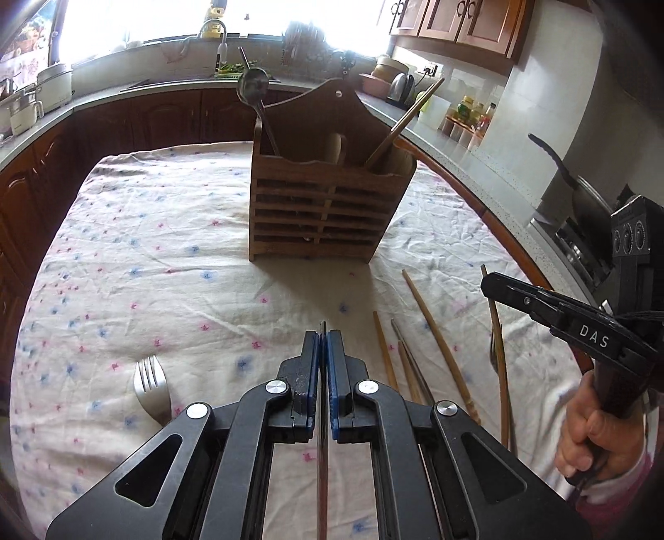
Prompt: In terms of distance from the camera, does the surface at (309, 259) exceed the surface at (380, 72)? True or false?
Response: False

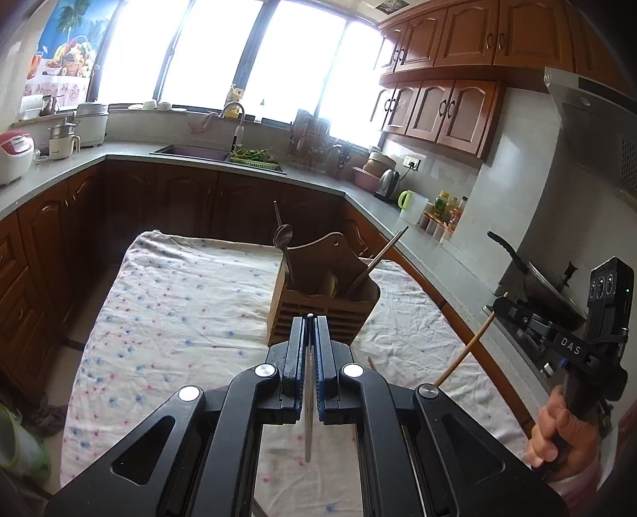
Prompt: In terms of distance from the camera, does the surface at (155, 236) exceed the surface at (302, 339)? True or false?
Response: True

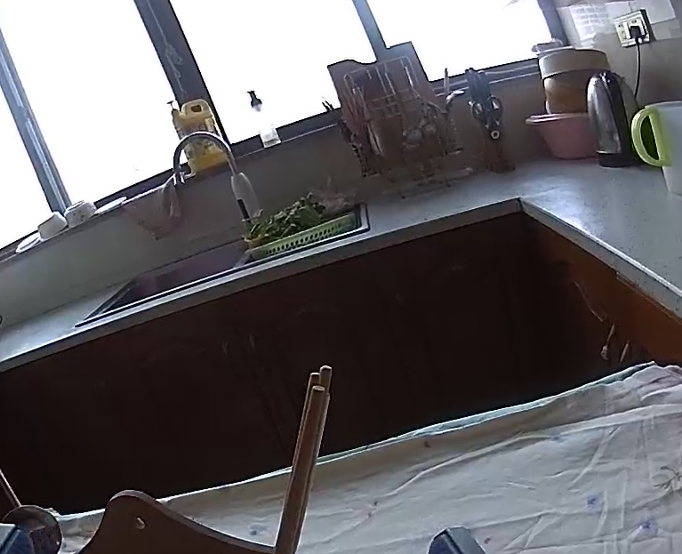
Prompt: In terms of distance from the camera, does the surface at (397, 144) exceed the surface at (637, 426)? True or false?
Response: True

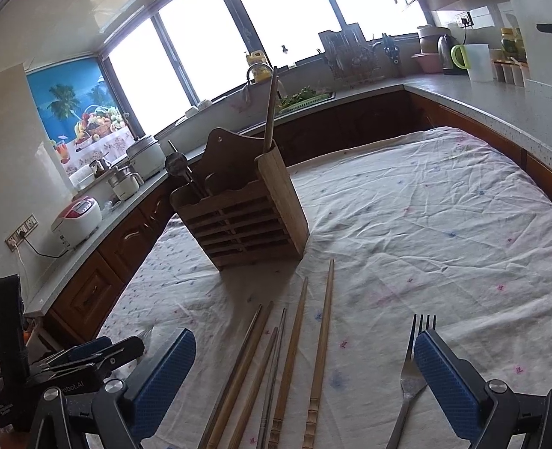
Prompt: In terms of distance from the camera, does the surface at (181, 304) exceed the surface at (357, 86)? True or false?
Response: False

